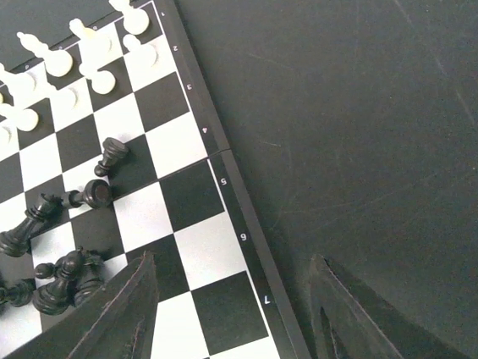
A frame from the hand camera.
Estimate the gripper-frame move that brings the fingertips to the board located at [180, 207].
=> left: 2.8 centimeters, then down: 3.3 centimeters, then forward: 8.2 centimeters
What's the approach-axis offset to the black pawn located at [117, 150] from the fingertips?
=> 10.4 centimeters
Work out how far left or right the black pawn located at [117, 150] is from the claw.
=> left: 6.7 centimeters
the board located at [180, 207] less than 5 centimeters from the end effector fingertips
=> no
